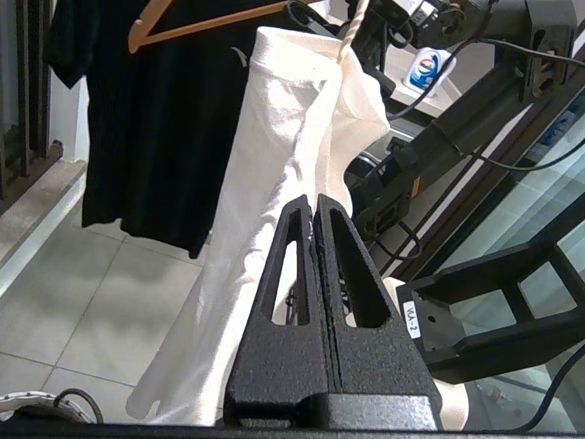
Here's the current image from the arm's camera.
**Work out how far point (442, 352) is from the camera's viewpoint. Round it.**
14 inches.

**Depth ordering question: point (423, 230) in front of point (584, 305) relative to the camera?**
No.

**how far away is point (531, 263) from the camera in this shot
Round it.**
14 inches.

